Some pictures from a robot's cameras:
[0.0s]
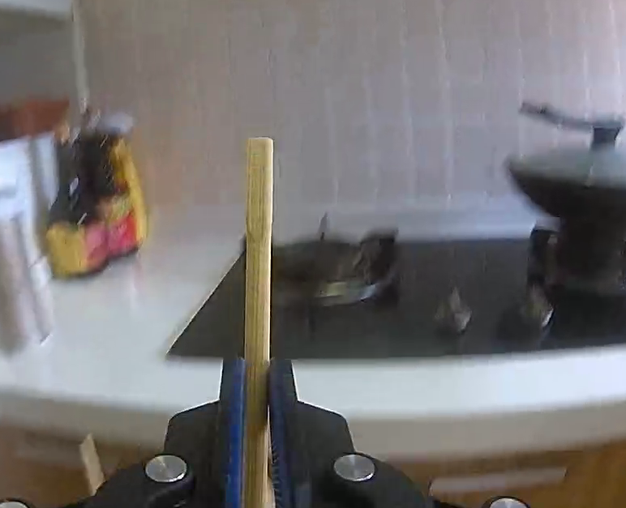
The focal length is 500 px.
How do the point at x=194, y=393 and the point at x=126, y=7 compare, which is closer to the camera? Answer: The closer one is the point at x=194, y=393.
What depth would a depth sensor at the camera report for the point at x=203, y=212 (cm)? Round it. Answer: Roughly 101 cm.
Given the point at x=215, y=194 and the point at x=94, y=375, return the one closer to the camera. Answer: The point at x=94, y=375, it seems.
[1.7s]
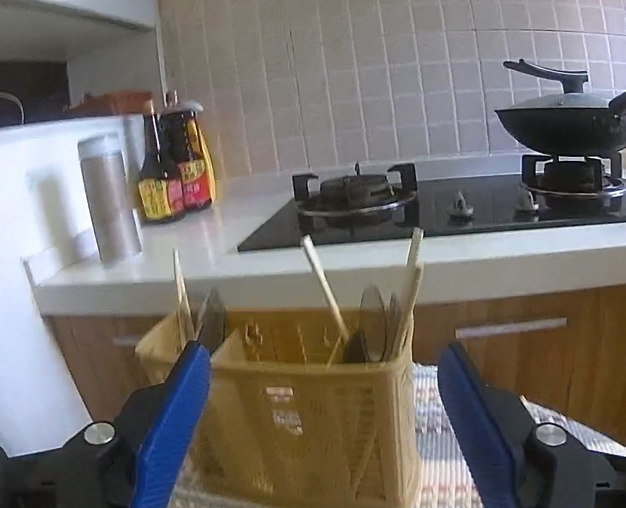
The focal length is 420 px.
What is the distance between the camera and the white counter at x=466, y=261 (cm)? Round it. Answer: The depth is 43 cm.
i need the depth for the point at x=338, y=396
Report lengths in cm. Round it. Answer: I'd estimate 23 cm.
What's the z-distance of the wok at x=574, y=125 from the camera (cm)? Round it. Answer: It's roughly 55 cm from the lens.
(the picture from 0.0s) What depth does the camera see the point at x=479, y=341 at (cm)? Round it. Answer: About 51 cm.
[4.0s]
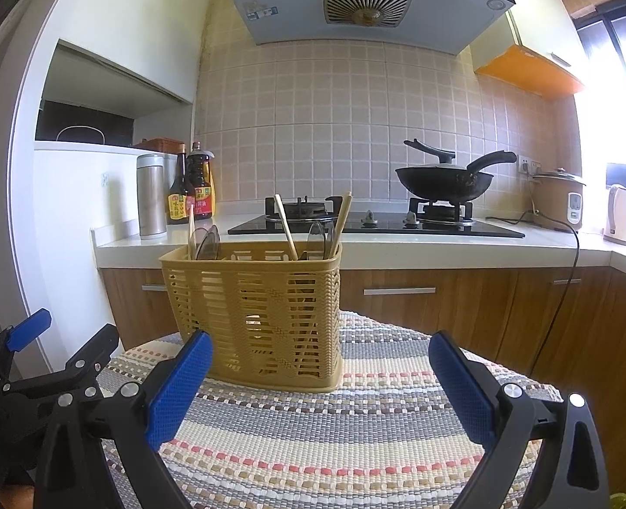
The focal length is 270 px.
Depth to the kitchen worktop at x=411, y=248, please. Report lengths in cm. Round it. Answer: The kitchen worktop at x=411, y=248 sits about 45 cm away.
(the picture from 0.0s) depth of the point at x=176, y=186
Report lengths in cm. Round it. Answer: It's 99 cm away.
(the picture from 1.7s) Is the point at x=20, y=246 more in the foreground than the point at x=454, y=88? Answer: yes
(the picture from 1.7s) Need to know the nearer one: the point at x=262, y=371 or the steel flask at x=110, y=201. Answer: Should be the point at x=262, y=371.
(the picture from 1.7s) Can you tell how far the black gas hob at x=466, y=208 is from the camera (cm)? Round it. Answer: Looks like 55 cm.
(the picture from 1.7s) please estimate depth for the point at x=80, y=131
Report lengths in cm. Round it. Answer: It's 70 cm away.
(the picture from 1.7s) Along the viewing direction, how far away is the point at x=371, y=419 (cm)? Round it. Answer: Around 23 cm.
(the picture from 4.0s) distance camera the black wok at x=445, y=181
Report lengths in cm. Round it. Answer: Around 63 cm.
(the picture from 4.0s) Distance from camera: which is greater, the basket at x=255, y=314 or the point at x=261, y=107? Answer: the point at x=261, y=107
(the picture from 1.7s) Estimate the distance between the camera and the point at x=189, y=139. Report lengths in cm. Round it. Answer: It's roughly 93 cm from the lens.
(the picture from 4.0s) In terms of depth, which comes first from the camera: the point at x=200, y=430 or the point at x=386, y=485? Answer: the point at x=386, y=485
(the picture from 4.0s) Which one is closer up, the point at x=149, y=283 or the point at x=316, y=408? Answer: The point at x=316, y=408 sits closer.
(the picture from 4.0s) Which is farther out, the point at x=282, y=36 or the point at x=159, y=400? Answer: The point at x=282, y=36.
